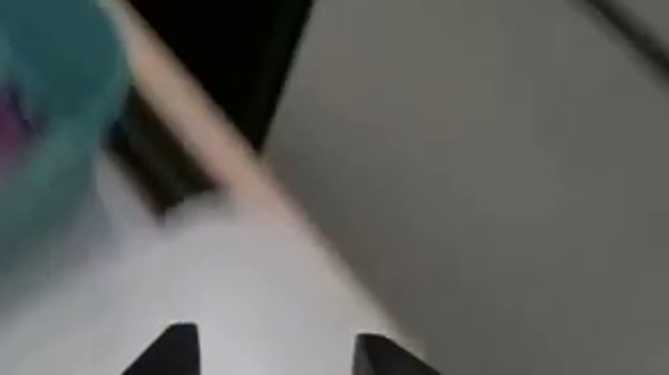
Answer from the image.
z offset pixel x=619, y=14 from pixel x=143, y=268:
1.43 metres
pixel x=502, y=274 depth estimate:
1.32 metres
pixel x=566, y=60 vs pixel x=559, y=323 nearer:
pixel x=559, y=323
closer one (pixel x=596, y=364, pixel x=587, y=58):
pixel x=596, y=364
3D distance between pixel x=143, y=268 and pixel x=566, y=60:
1.45 metres
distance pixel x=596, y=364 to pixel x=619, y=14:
0.80 metres
